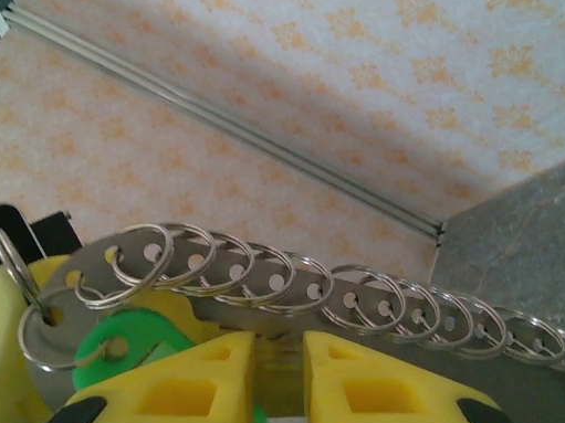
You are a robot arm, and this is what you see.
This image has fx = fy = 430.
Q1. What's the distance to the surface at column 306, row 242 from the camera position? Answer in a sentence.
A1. From where the picture was taken, the surface at column 306, row 242 is about 83.6 centimetres away.

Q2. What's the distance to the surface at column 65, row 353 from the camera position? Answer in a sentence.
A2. From where the picture was taken, the surface at column 65, row 353 is about 9.5 centimetres away.

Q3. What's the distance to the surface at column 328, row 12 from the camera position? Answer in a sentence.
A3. From where the picture was taken, the surface at column 328, row 12 is about 52.6 centimetres away.

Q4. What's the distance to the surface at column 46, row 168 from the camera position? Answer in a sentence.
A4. From where the picture was taken, the surface at column 46, row 168 is about 76.9 centimetres away.

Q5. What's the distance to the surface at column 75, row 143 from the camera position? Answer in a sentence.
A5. From where the picture was taken, the surface at column 75, row 143 is about 79.1 centimetres away.

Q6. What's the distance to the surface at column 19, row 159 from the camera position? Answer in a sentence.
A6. From where the picture was taken, the surface at column 19, row 159 is about 76.2 centimetres away.

